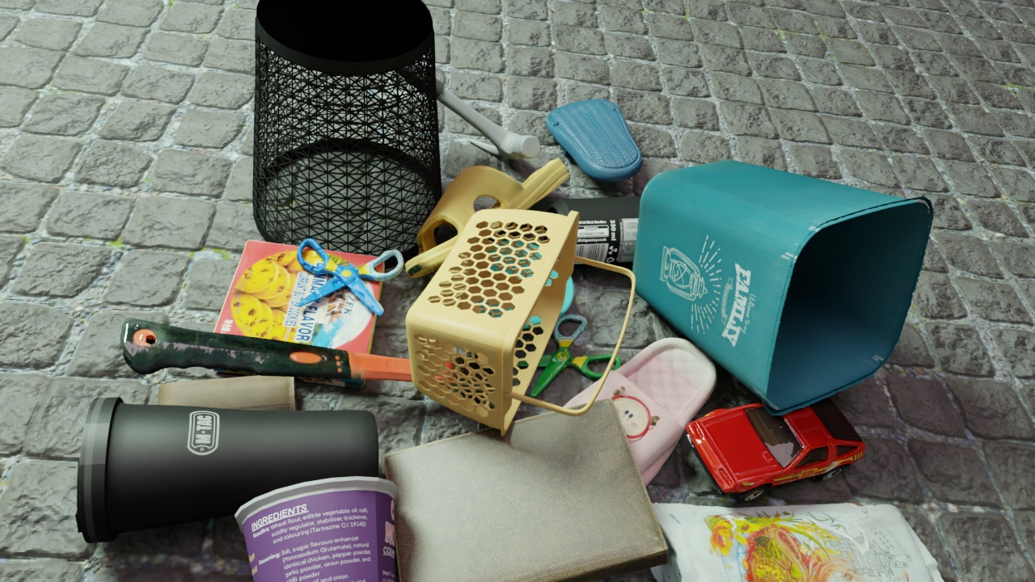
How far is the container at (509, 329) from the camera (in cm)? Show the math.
Edge pixels: (404, 321), (628, 321)
Real size across the view ≈ 19.7 cm
Size in pixels = 628 − 404 = 224 px
Focal length ≈ 740 px
Distance = focal length × real size ÷ size in pixels = 740 × 19.7 ÷ 224 = 65.1 cm
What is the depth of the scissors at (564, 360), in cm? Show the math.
Edge pixels: (571, 313), (535, 397)
Real size across the view ≈ 9.6 cm
Size in pixels = √((571 − 535)² + (397 − 313)²) = 91 px
Distance = focal length × real size ÷ size in pixels = 740 × 9.6 ÷ 91 = 78.1 cm
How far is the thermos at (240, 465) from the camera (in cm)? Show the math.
Edge pixels: (77, 469), (379, 469)
Real size across the view ≈ 23.8 cm
Size in pixels = 379 − 77 = 302 px
Distance = focal length × real size ÷ size in pixels = 740 × 23.8 ÷ 302 = 58.3 cm
